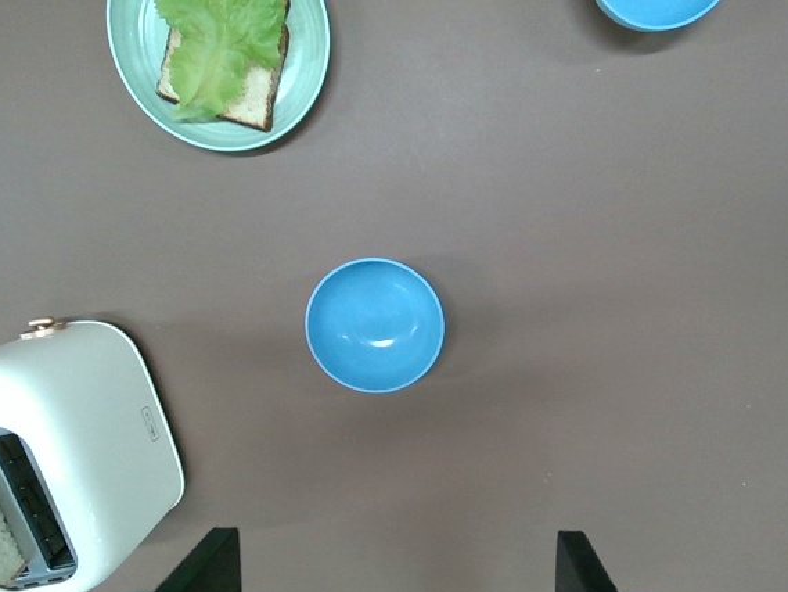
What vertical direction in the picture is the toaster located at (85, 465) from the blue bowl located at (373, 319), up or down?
Down.
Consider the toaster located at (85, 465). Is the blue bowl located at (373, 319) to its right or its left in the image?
Right.
